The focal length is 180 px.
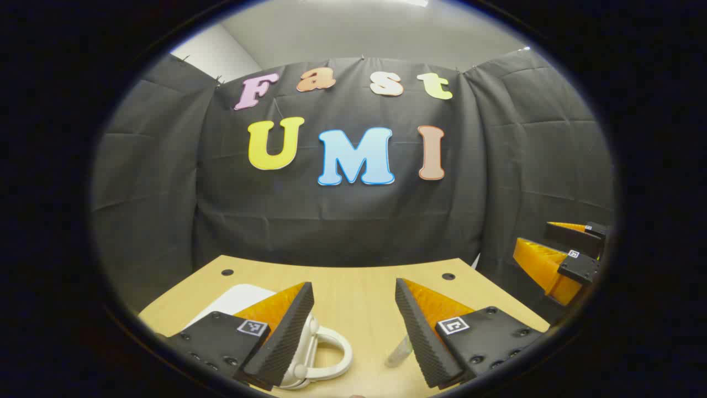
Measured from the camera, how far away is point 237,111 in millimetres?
952

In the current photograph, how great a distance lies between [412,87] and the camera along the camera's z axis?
3.247ft

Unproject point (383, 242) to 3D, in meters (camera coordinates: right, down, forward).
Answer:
(0.180, 0.269, 1.028)

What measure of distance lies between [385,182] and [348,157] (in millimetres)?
272

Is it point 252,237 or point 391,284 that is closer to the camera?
point 391,284

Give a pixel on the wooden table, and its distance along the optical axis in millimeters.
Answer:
(353,277), 691 millimeters

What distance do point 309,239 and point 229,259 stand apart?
49.1cm

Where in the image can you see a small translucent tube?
(399, 351)

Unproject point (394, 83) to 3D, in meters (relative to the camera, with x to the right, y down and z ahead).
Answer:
(0.298, -0.999, 0.994)

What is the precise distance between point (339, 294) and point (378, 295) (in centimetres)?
13.9

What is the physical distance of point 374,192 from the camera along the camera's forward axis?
1.017 meters

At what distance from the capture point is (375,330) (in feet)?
1.188

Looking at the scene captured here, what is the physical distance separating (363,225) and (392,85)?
1144 millimetres

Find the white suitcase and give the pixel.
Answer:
[323, 354]

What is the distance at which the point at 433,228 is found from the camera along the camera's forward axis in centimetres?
103.6

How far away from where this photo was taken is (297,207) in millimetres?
1005

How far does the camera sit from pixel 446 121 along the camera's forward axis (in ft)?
3.293

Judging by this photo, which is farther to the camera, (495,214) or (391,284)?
(495,214)

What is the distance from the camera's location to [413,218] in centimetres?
103.1
